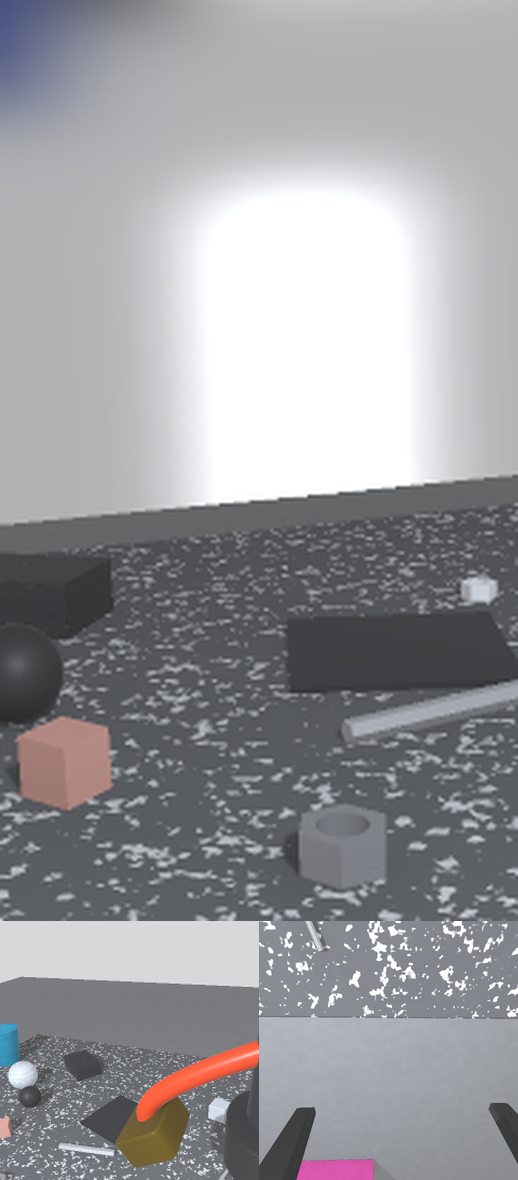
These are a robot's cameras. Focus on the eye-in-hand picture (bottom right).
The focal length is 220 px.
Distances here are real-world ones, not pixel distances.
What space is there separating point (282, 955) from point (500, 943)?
0.15 meters

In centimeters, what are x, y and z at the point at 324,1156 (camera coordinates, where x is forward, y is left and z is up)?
(174.1, 49.6, -82.3)

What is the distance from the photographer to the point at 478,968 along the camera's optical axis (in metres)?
0.17

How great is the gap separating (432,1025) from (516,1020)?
43.9cm

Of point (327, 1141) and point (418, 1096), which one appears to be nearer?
point (418, 1096)

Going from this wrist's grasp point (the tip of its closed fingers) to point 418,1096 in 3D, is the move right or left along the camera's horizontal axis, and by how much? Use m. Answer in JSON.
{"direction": "right", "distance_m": 0.189}

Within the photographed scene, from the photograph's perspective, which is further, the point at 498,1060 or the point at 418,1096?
the point at 418,1096

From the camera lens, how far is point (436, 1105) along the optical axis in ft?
4.90

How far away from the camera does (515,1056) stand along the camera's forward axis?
4.291ft

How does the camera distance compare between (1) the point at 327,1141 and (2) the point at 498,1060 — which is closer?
(2) the point at 498,1060

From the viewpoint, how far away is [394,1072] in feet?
4.34

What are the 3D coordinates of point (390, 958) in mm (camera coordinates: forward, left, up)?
(160, -1, 65)

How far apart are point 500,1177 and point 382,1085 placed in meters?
1.56

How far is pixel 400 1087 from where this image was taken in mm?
1391

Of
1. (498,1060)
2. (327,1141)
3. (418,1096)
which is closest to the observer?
(498,1060)

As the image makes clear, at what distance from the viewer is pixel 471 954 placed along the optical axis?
16.1 cm

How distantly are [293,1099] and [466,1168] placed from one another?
5.065 feet

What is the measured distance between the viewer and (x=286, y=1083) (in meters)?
1.33

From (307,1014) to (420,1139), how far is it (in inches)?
66.42

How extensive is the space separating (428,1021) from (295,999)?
3.367 ft

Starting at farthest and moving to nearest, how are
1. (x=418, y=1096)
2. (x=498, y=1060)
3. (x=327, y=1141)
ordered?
1. (x=327, y=1141)
2. (x=418, y=1096)
3. (x=498, y=1060)

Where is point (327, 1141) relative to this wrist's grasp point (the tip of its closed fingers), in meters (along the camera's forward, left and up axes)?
(1.542, 0.456, -0.645)

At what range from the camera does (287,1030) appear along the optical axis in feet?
3.74

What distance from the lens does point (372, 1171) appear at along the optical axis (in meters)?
1.70

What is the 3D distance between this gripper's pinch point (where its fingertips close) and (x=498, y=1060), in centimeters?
137.2

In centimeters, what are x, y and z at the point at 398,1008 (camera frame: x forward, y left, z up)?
(18.1, -0.8, 3.4)
